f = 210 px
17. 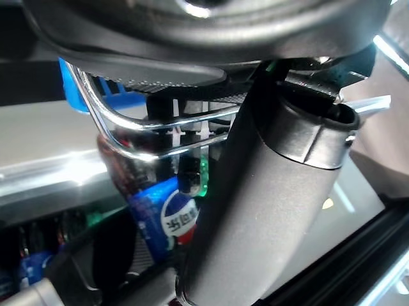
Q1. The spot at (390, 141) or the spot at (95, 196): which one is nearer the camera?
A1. The spot at (95, 196).

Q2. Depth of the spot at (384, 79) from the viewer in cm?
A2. ~84.8 cm.

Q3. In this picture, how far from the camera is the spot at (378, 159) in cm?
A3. ~96.8 cm.

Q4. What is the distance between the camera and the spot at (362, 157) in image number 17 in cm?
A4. ~101.7 cm.

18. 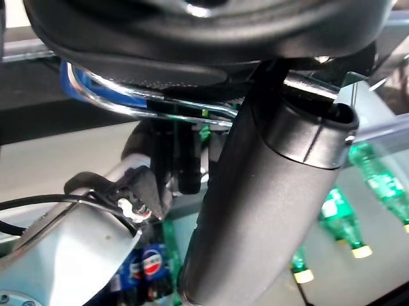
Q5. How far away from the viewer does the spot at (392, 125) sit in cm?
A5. ~50.0 cm.

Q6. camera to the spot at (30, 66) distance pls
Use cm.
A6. ~46.7 cm.

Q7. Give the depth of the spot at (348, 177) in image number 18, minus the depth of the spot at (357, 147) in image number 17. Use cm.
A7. -31.6 cm.

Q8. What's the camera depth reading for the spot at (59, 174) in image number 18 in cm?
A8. ~62.9 cm.

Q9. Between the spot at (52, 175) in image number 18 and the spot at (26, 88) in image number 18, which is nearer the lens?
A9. The spot at (26, 88) in image number 18.

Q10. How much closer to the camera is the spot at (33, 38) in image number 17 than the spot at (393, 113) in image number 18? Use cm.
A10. 37.9 cm.

